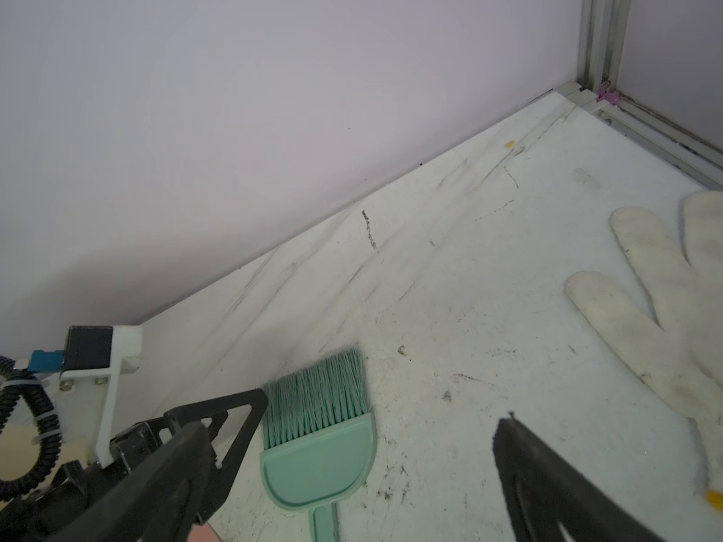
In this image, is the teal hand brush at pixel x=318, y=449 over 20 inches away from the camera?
no
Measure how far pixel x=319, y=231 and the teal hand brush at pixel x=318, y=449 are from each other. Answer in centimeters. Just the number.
26.4
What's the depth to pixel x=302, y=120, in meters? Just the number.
0.370
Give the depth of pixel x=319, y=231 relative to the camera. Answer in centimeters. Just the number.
44.4
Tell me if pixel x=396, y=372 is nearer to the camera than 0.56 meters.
yes
